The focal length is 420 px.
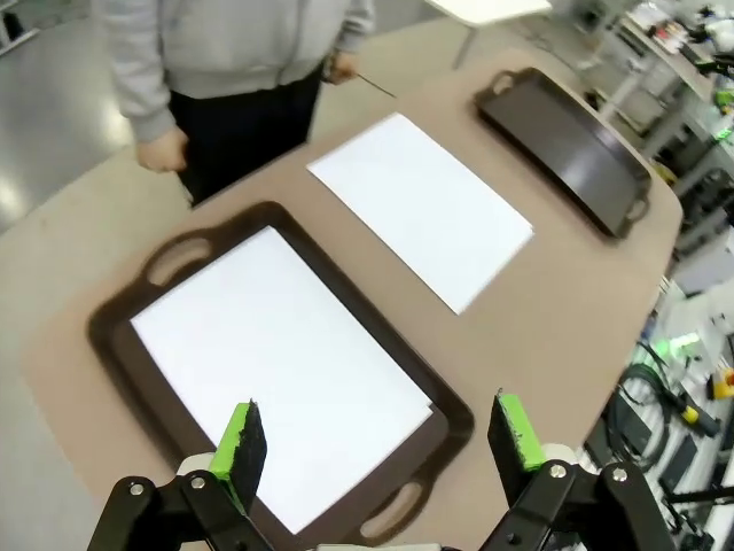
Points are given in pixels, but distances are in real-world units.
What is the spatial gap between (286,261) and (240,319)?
0.094 m

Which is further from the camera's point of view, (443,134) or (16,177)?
(16,177)

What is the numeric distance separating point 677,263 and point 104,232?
112.51 inches

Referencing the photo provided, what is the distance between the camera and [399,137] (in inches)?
25.47

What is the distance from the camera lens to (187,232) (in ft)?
1.526

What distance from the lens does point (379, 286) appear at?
1.717 feet

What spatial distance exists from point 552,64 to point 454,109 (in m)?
2.685

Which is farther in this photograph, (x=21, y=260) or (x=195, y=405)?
(x=21, y=260)

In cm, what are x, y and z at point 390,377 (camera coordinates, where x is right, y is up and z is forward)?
(3.1, -12.0, 47.3)

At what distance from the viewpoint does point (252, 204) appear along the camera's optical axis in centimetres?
50.4

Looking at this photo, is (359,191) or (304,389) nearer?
(304,389)

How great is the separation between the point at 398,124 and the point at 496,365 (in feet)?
1.356

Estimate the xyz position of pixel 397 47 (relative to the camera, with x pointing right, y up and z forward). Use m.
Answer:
(0.207, 1.405, 2.301)

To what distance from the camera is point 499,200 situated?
2.083ft

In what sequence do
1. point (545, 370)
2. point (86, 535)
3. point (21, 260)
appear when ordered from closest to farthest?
point (545, 370), point (86, 535), point (21, 260)

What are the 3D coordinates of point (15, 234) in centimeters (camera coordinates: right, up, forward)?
(-148.4, 16.8, 130.4)

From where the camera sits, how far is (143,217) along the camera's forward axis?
1481 mm

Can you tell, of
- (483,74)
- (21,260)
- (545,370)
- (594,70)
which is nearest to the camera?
(545,370)

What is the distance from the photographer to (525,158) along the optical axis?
2.285 ft

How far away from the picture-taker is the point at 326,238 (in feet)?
1.760

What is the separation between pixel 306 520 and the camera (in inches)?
15.07

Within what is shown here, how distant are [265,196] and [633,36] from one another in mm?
4743

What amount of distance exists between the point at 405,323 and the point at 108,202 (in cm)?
151.2
